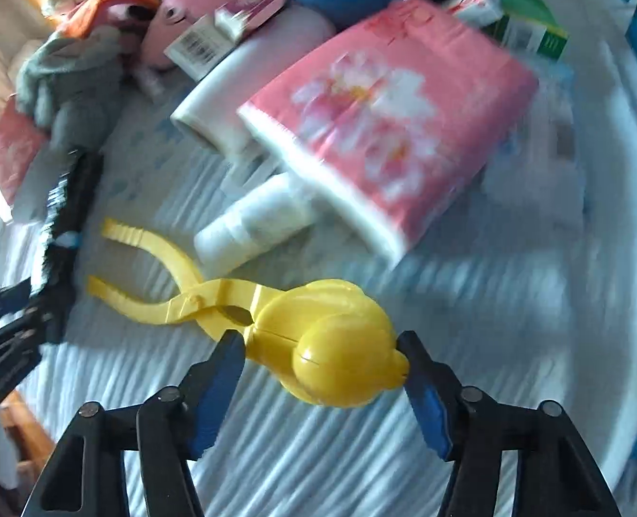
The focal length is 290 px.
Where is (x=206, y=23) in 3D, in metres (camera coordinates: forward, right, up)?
(0.116, -0.063, 0.132)

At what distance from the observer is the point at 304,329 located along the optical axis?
9.9 cm

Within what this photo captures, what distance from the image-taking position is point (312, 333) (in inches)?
3.56

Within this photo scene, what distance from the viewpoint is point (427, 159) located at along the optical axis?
3.47 inches

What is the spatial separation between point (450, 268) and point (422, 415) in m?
0.071

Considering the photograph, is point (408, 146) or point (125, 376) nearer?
point (408, 146)

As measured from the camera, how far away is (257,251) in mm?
135

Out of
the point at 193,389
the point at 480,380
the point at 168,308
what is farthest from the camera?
the point at 168,308

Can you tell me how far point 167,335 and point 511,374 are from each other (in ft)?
0.586

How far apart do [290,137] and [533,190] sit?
0.126 m

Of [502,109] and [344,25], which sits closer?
[502,109]

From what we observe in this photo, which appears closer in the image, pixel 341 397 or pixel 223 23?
pixel 341 397

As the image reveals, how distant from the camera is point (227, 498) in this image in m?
0.118

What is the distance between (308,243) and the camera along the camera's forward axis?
0.456 feet

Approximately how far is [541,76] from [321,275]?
0.201m

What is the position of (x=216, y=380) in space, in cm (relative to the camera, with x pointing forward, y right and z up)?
(8.0, -3.1, -3.7)

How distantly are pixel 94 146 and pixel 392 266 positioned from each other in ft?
0.817

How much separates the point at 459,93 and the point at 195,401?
13.6cm

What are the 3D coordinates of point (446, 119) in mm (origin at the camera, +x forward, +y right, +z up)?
(89, 45, 49)

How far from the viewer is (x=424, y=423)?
7.6cm

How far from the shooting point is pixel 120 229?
0.161 meters

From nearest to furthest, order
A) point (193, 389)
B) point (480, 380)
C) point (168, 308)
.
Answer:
point (193, 389) → point (480, 380) → point (168, 308)

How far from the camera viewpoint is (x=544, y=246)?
0.117 metres
